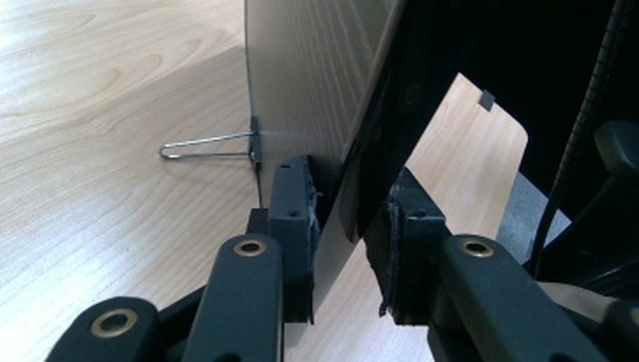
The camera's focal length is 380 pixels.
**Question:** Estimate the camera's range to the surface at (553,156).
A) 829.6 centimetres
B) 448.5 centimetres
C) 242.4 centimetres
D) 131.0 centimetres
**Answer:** D

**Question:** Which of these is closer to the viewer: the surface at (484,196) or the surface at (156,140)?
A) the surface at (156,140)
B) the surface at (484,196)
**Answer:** A

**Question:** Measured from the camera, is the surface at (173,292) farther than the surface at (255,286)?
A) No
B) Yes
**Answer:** B

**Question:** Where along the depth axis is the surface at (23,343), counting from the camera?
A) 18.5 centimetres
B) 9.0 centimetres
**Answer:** A

